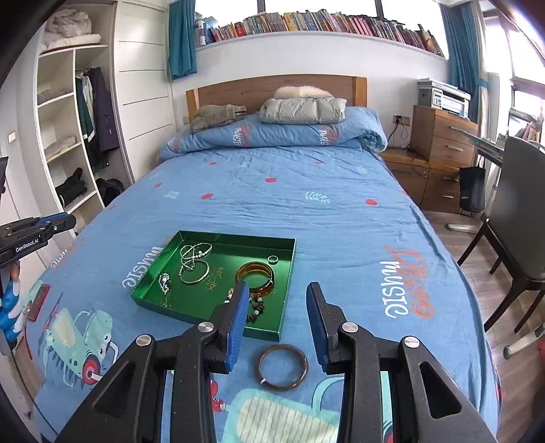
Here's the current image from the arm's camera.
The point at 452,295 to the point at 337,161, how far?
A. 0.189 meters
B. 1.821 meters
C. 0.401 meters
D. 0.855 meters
D. 0.855 meters

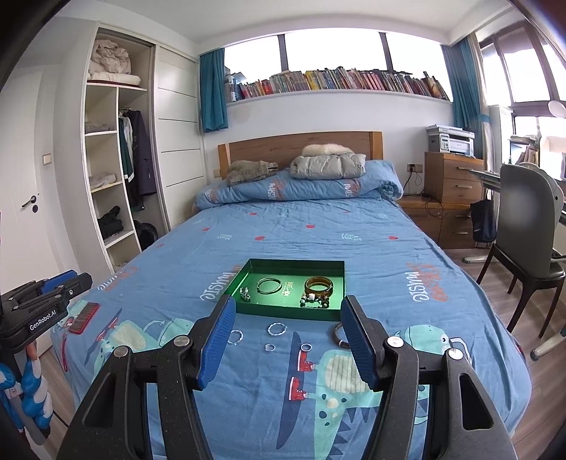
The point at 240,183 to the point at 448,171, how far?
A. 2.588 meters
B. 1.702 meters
B. 1.702 meters

